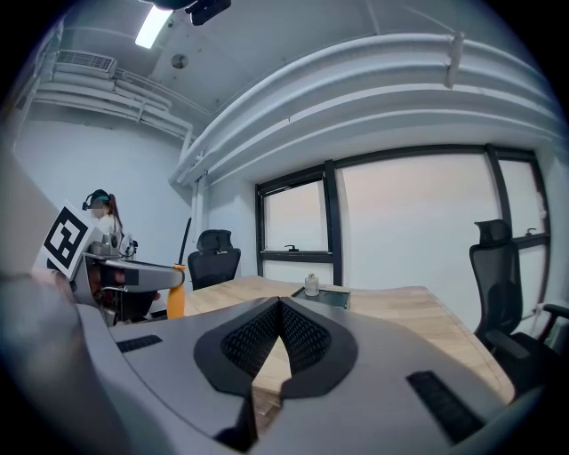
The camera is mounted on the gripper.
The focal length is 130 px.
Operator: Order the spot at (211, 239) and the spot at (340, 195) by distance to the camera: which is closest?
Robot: The spot at (211, 239)
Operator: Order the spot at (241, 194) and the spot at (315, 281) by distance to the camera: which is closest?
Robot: The spot at (315, 281)
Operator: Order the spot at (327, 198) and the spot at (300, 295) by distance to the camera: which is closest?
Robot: The spot at (300, 295)
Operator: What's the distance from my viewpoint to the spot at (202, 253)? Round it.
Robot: 89 cm
